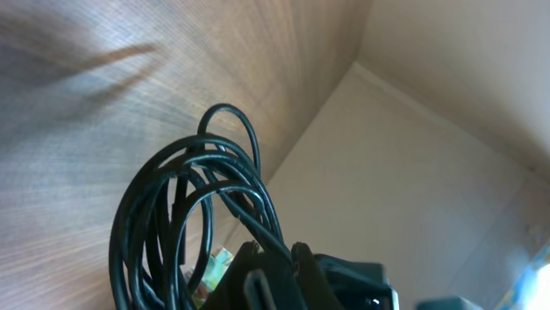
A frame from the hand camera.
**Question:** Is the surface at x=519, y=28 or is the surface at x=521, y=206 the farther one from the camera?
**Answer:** the surface at x=521, y=206

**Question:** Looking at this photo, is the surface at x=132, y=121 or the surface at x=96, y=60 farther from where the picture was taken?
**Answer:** the surface at x=132, y=121

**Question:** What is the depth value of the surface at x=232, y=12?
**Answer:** 9.0 inches

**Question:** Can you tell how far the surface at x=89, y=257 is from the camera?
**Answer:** 10.6 inches

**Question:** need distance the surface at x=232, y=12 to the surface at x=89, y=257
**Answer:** 10.3 inches

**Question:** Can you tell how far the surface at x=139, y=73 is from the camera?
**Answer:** 7.3 inches

